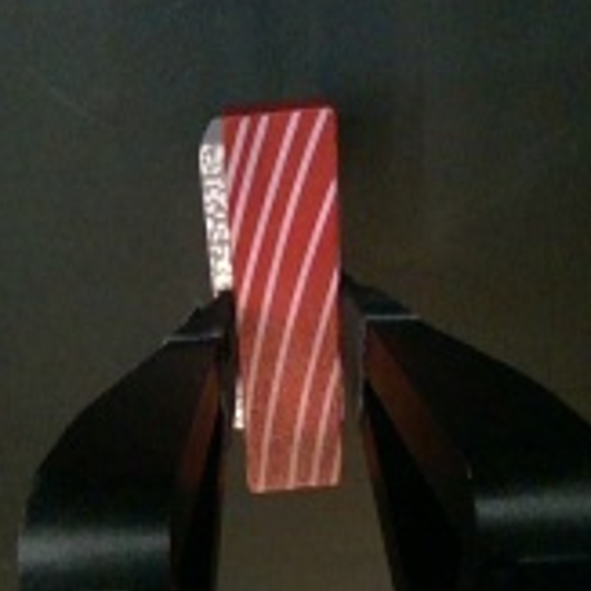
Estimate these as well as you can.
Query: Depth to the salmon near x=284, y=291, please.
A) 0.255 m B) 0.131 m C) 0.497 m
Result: B)
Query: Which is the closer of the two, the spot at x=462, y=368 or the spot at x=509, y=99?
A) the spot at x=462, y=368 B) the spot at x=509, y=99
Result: A)
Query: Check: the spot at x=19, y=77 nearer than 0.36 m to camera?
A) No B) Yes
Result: B)
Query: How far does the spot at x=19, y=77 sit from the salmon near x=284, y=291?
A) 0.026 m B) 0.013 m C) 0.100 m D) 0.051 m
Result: C)
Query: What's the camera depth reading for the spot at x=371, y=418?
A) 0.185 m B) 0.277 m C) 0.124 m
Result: C)
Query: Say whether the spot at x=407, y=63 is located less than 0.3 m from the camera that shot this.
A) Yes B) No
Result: A)
